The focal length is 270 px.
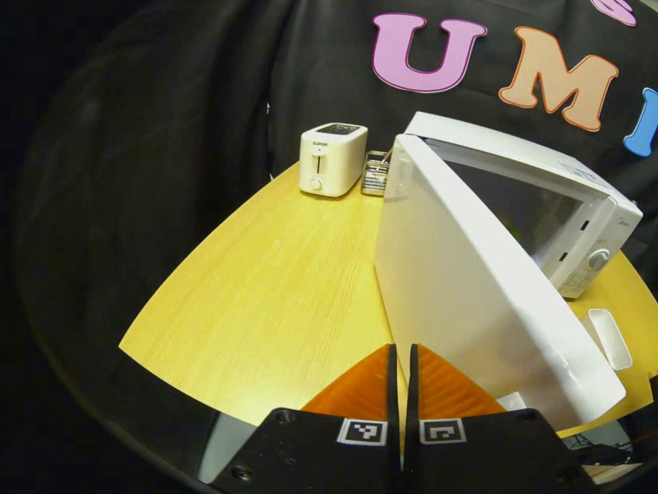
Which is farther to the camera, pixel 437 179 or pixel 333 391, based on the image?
pixel 437 179

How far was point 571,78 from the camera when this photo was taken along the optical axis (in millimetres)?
323

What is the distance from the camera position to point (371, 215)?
1.954 ft

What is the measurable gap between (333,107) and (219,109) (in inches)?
14.09

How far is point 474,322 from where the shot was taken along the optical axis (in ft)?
0.43

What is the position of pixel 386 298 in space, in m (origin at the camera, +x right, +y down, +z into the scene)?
(0.078, 0.083, 0.360)

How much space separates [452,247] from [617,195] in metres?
0.37

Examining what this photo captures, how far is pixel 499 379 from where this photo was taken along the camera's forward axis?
9.9cm

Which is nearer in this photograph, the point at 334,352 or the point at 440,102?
the point at 334,352

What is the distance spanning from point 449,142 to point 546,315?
26.7cm

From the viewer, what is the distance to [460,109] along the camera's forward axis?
57.9cm

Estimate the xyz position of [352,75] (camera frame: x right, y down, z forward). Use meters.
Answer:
(0.028, -0.588, 0.645)

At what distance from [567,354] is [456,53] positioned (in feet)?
2.58

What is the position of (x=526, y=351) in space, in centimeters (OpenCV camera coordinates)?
(8.4, 5.6, 8.4)

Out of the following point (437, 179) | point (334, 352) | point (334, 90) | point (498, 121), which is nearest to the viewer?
point (437, 179)

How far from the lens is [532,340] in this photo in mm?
82

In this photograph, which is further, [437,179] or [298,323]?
[298,323]

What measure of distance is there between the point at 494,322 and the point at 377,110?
78.5cm

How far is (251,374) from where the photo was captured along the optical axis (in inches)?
11.32

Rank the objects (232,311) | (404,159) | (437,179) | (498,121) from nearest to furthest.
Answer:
(437,179) → (404,159) → (232,311) → (498,121)

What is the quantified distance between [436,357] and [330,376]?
8.40 inches

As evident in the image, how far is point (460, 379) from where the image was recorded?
94 mm

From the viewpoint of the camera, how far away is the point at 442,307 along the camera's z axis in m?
0.17
